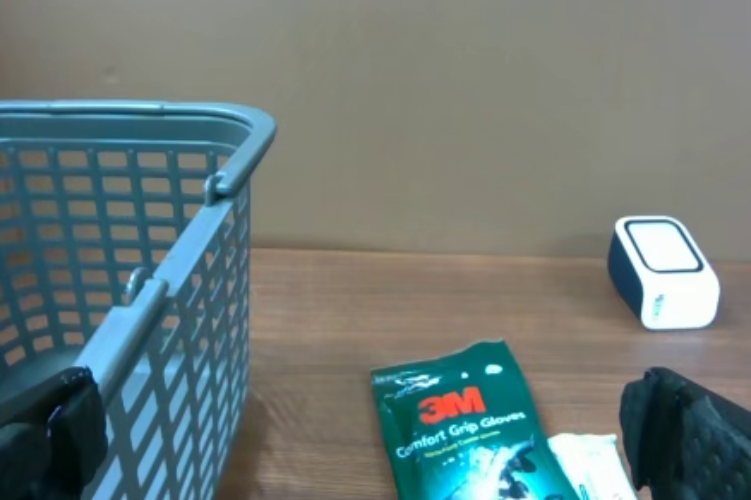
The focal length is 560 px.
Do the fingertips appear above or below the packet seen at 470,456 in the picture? above
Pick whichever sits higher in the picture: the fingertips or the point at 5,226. the point at 5,226
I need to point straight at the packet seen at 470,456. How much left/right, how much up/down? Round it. right: 8 cm and down: 30 cm
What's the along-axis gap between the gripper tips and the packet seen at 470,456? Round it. approximately 23 cm
